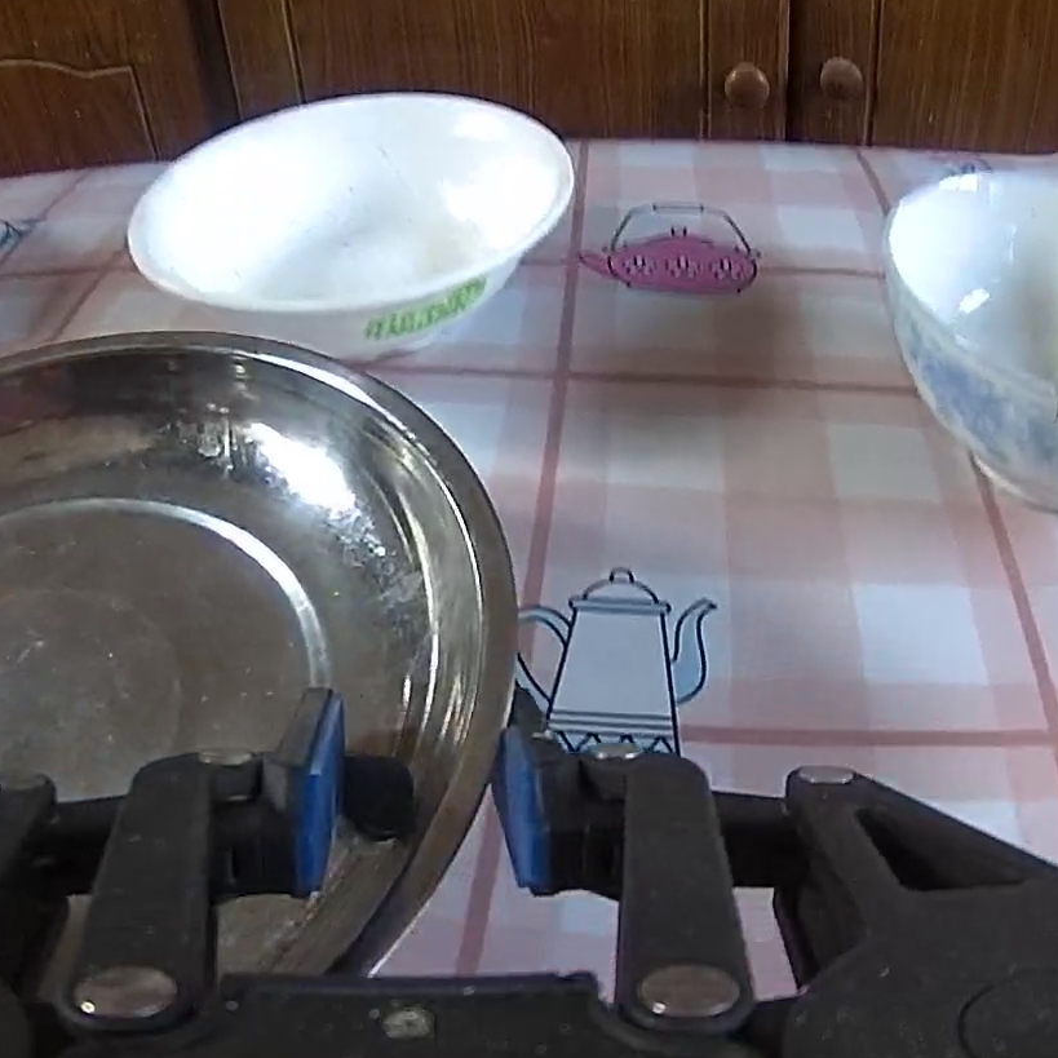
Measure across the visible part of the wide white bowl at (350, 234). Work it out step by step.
True size: about 14.2 cm
Opposite edges: (133, 263), (572, 196)
Size in the image = sqrt((572 - 133)^2 + (263 - 196)^2) = 444 px
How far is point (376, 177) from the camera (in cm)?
36.7
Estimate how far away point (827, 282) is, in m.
0.33
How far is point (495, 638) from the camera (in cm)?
14.3
